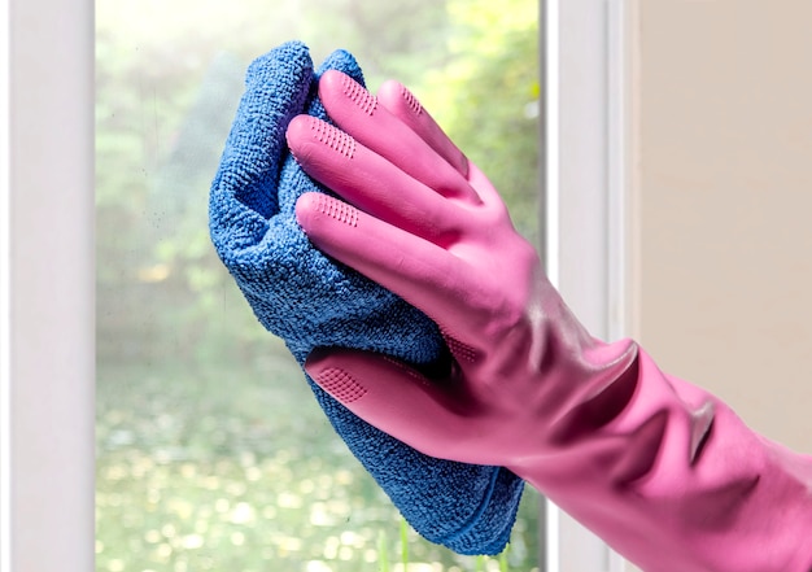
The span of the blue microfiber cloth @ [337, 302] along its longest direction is 24.0 cm.
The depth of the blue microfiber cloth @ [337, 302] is 61.5 cm.
